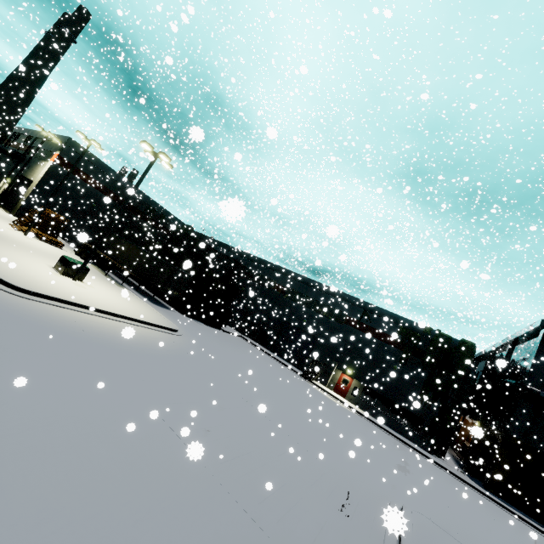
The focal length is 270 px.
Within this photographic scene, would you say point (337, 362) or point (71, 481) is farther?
point (337, 362)

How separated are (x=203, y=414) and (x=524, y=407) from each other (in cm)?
2874

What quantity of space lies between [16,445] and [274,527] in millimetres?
5619

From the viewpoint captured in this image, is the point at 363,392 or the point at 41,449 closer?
the point at 41,449

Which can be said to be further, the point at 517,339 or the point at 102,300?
the point at 517,339

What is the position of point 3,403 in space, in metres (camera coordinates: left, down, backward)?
(5.57, 2.73, -5.65)

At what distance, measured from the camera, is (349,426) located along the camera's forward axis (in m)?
20.0

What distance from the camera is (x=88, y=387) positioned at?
7.73 metres

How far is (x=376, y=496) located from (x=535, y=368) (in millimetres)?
23419

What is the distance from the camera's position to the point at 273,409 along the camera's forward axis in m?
14.5

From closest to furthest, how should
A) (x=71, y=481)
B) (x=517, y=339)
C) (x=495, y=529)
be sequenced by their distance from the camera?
(x=71, y=481) < (x=495, y=529) < (x=517, y=339)

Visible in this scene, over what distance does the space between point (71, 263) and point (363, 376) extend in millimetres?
28515

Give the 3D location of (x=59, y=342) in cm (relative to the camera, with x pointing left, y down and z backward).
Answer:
(728, 241, -934)

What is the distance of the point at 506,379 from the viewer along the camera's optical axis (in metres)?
25.4

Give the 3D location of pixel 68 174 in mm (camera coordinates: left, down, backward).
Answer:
(17740, -8481, -23703)

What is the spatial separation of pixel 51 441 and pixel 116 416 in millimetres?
1818

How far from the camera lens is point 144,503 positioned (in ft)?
16.9

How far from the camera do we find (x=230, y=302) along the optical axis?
33750 millimetres

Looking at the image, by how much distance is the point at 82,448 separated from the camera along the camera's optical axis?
18.4 ft

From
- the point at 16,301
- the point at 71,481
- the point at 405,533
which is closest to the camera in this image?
the point at 71,481

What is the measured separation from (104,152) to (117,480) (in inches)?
339

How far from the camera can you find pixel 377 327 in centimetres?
3098

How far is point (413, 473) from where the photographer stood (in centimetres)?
1700
